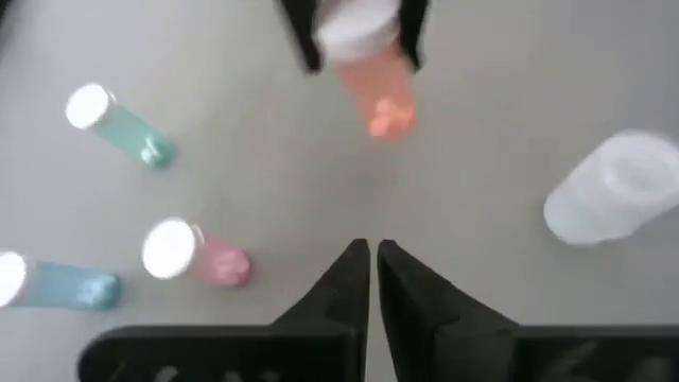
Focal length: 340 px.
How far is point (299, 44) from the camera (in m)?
0.11
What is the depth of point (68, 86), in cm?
30.8
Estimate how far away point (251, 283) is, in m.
0.21
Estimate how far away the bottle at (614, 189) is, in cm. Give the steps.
True size ≈ 3.4 cm
Edge pixels: (591, 153), (638, 226)
Size in pixels = √((638 - 591)² + (226 - 153)²) = 87 px
Distance = focal length × true size / size in pixels = 340 × 3.4 / 87 = 13.3 cm
